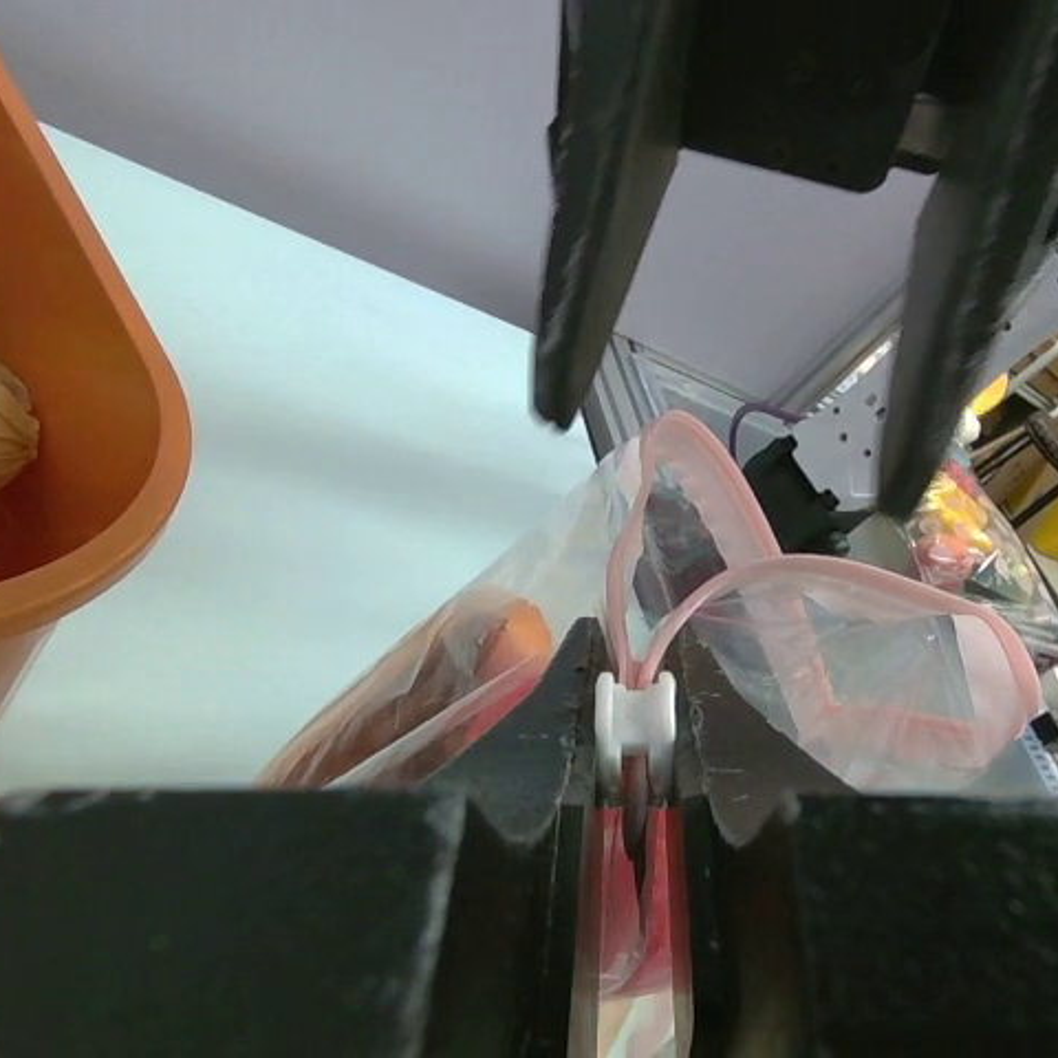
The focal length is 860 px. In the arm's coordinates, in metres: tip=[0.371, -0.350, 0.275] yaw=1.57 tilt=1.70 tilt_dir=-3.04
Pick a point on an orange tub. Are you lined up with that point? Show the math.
Orange tub: at (29, 287)
Going straight down, the gripper lands at: (624, 625)
Error right in the picture ≈ -0.150 m
Error up in the picture ≈ 0.157 m
Picture right, in the arm's axes = (cos(yaw), sin(yaw)) = (cos(1.57), sin(1.57)) = (0.001, 1.000)
Picture up, in the arm's axes = (-sin(yaw), cos(yaw)) = (-1.000, 0.001)
Move = error right × picture right + error up × picture up = -0.150 × (0.001, 1.000) + 0.157 × (-1.000, 0.001) = (-0.157, -0.150) m
New position = tip + move = (0.371, -0.350) + (-0.157, -0.150) = (0.214, -0.500) m
Length of the move = √((-0.157)² + (-0.150)²) = 0.217 m
Lined up (within 0.02 m)? 0.217 ≥ 0.02, so no
